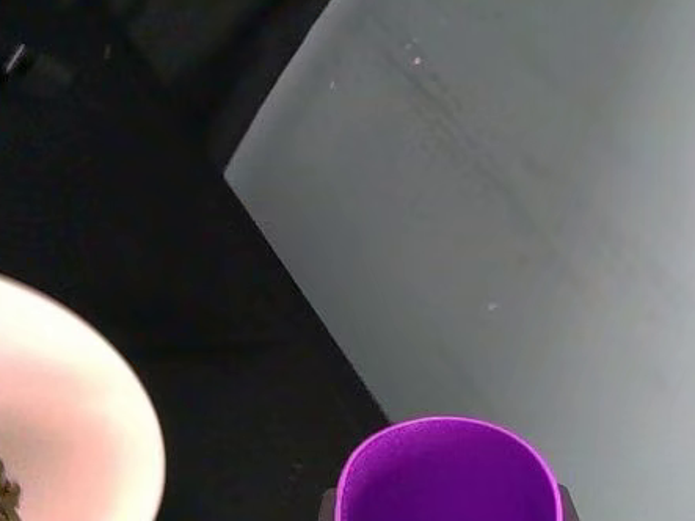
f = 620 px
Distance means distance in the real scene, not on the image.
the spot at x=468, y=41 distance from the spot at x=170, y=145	16.4 inches
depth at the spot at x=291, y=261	36.8 inches
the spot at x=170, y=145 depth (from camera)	23.0 inches
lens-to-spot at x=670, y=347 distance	24.8 inches
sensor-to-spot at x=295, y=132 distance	37.1 inches
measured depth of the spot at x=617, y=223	26.4 inches
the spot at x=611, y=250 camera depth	26.4 inches
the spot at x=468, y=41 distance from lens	31.1 inches
